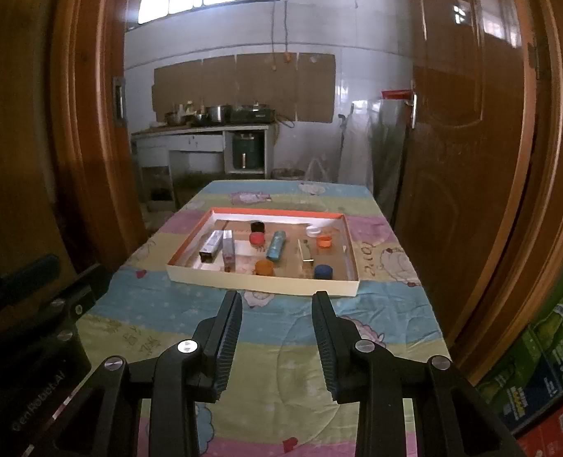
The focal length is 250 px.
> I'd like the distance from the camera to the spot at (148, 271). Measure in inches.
15.9
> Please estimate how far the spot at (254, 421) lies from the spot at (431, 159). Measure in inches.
40.1
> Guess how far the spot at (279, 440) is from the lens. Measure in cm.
17.9
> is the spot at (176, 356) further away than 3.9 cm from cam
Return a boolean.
true
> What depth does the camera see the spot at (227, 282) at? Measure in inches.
14.6
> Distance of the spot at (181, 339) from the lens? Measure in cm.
28.7
